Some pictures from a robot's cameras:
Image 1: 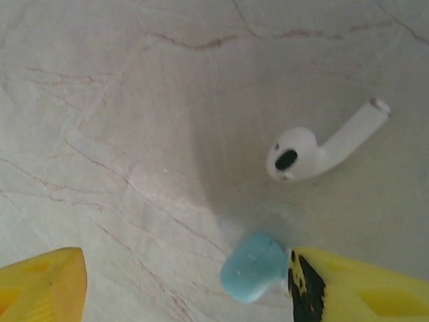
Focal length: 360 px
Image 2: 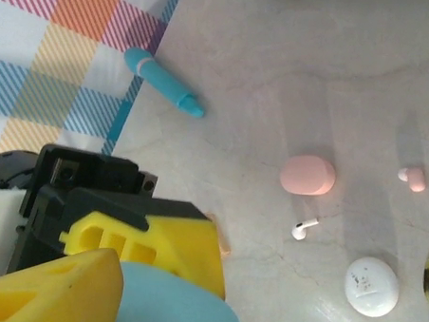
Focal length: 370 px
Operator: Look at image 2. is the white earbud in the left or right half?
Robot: right
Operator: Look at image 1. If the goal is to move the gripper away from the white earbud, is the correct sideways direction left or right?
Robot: left
